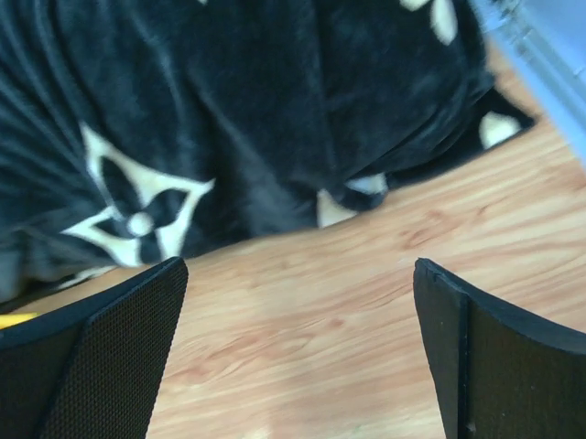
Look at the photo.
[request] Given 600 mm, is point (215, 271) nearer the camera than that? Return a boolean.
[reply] True
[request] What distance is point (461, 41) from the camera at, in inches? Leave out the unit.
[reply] 12.9
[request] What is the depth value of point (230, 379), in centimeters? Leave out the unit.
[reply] 37.2
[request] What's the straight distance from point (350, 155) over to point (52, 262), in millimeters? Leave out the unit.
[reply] 314
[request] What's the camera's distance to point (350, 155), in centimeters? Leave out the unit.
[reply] 32.6
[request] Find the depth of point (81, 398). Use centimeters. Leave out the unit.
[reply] 8.7
